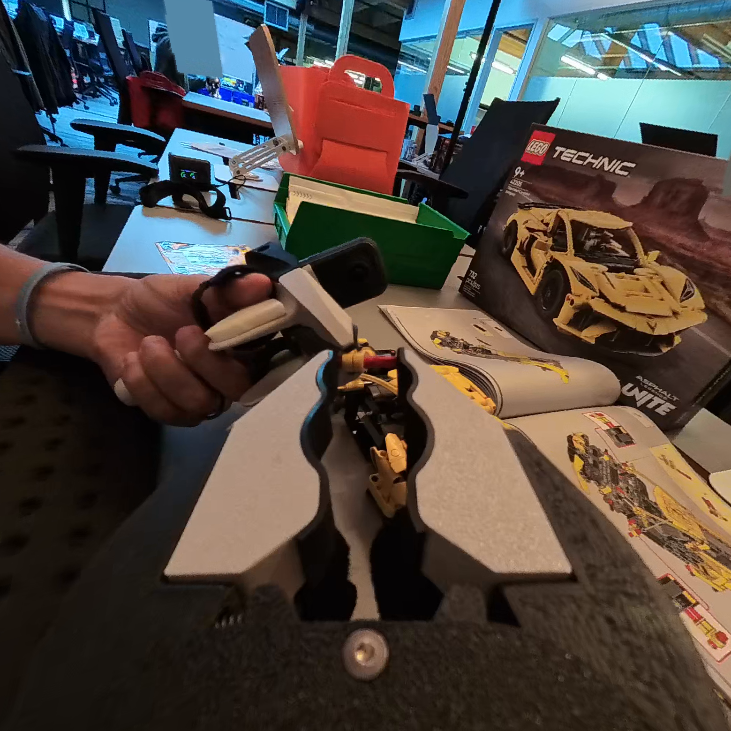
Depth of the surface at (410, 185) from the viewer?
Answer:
395.8 cm.
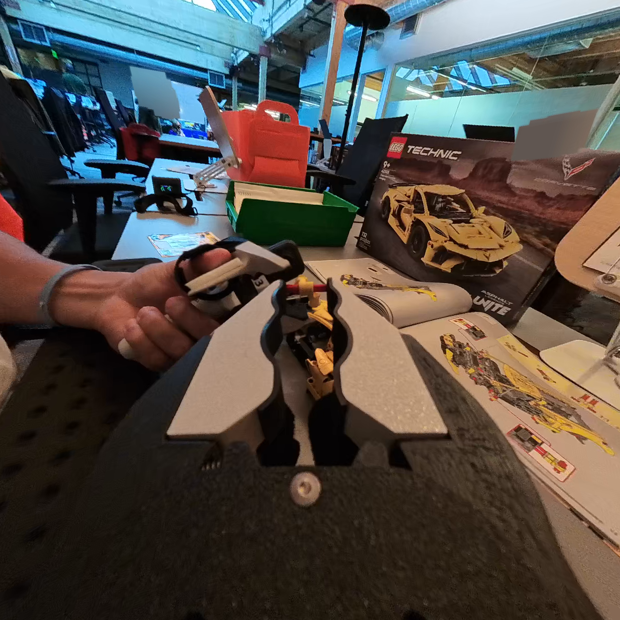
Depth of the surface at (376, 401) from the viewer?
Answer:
7.1 cm.
